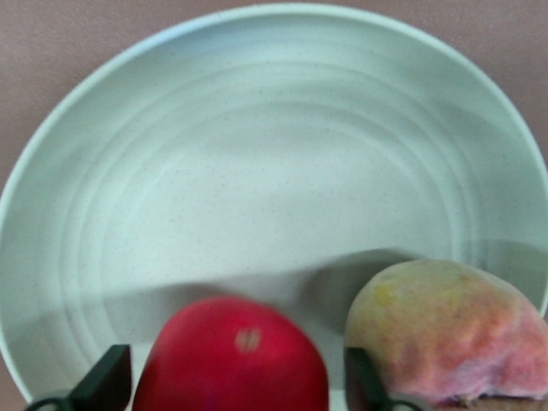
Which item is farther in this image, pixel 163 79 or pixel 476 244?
pixel 476 244

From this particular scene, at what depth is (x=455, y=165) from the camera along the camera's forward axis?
0.561ft

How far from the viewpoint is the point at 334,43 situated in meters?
0.14

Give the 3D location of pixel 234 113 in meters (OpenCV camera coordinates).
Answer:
(-0.016, -0.036, 0.155)

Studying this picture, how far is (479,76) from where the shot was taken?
0.14 metres

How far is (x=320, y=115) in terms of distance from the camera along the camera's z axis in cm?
16.0

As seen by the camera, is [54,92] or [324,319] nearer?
[54,92]

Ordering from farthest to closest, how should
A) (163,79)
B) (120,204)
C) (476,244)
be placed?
1. (476,244)
2. (120,204)
3. (163,79)

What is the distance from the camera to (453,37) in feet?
0.53

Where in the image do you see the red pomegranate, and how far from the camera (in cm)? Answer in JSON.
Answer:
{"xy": [228, 377], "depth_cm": 12.6}

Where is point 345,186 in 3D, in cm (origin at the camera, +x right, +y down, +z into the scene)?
(3.1, -0.8, 17.1)

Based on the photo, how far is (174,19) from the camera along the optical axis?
0.15 meters

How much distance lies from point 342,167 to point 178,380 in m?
0.10

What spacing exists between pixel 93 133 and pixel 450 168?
0.14 metres

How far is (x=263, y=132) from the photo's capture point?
6.27 inches

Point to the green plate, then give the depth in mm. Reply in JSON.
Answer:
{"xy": [245, 141], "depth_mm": 159}

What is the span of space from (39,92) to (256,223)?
0.10 meters

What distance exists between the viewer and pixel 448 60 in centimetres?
14.1

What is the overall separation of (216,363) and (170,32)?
0.349 feet

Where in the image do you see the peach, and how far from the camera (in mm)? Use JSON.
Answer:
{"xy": [450, 336], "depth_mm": 130}
